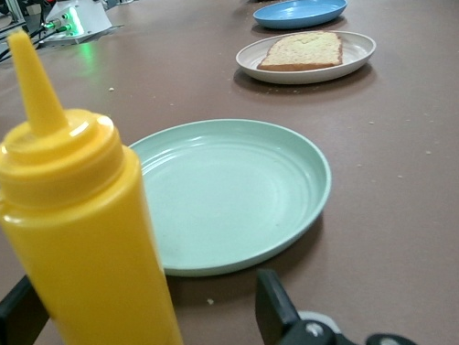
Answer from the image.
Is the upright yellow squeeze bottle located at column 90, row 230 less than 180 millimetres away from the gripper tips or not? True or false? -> True
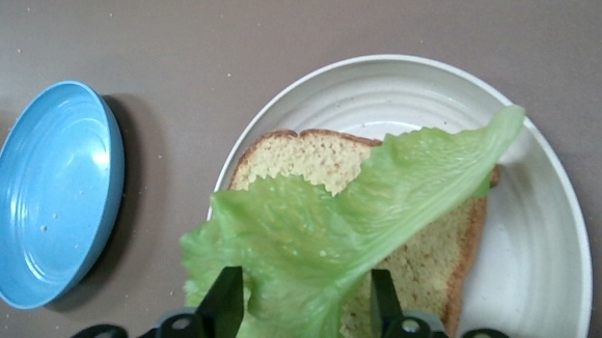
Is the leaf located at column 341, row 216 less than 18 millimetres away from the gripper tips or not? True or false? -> False
